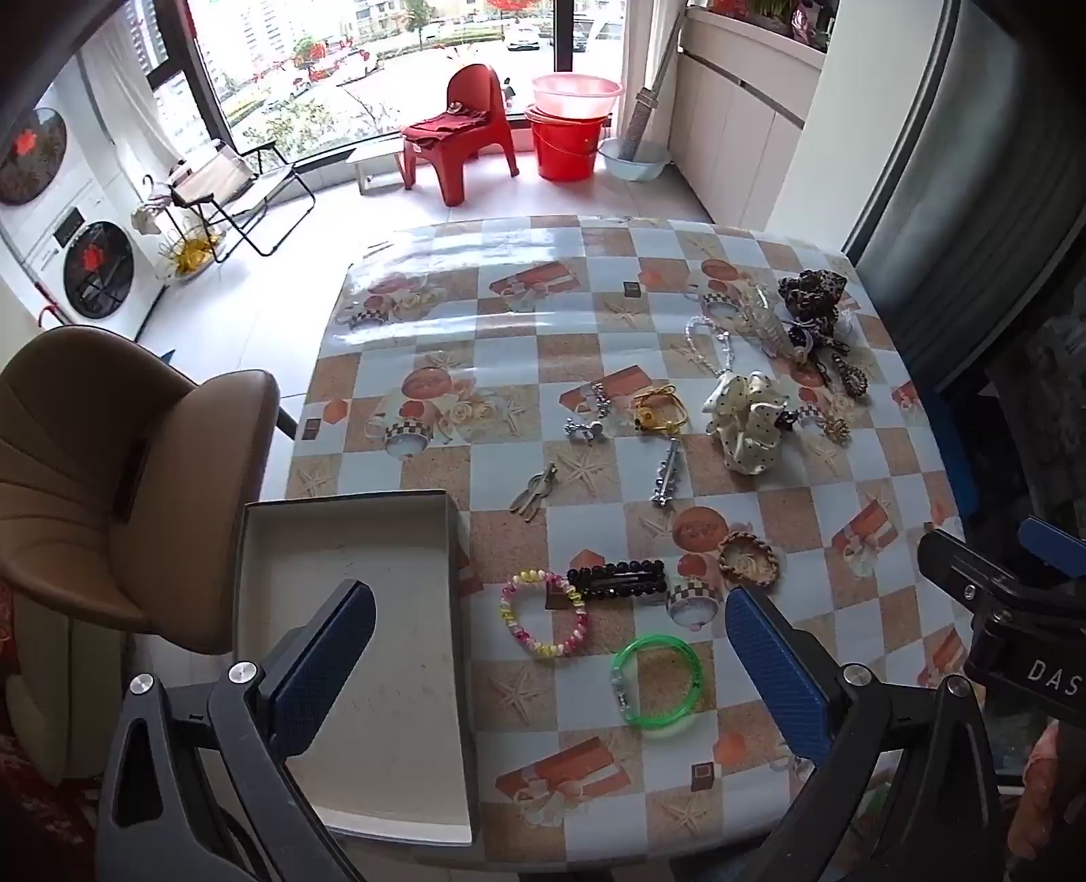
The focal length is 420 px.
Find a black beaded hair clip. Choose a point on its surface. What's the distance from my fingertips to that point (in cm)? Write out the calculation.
Where the fingertips would meet: at (547, 573), depth ~ 13.1 cm
Black beaded hair clip: at (628, 577), depth ~ 32.9 cm
Ahead = object depth - fingertip depth = 32.9 - 13.1 = 19.8 cm
Right of the fingertips ~ 6.5 cm
Down from the fingertips ~ 5.7 cm
Distance = sqrt(ahead**2 + right**2 + down**2) = sqrt(19.8**2 + 6.5**2 + 5.7**2) = 21.6 cm
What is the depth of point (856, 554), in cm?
33.4
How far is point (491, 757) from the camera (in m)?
0.274
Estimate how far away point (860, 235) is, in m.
0.493
